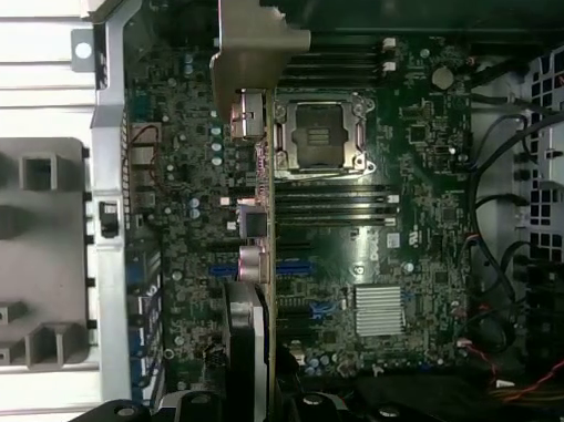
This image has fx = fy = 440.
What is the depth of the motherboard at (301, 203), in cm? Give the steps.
Real span ≈ 27.7 cm
Edges: (296, 65), (309, 375)
Apparent span = √((309 − 296)² + (375 − 65)²) = 310 px
Depth = focal length × real span ÷ apparent span = 440 × 27.7 ÷ 310 = 39.3 cm
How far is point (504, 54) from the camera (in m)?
0.409
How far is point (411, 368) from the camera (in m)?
0.405
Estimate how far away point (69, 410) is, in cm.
41.1
